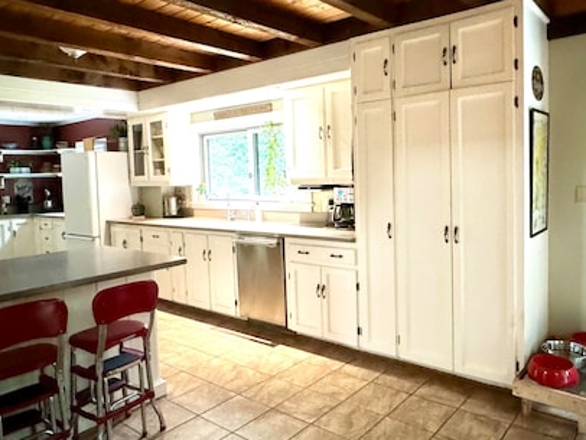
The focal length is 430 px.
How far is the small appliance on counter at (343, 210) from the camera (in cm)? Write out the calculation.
Opposite edges: (341, 186), (343, 228)
True size: about 37.1 cm
Size in pixels = sqrt((343 - 341)^2 + (228 - 186)^2) = 42 px
Distance = focal length * true size / size in pixels = 430 * 37.1 / 42 = 379.8 cm
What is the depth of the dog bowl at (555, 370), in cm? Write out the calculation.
Opposite edges: (526, 364), (579, 377)
True size: about 30.2 cm
Size in pixels = sqrt((579 - 526)^2 + (377 - 364)^2) = 55 px
Distance = focal length * true size / size in pixels = 430 * 30.2 / 55 = 236.1 cm
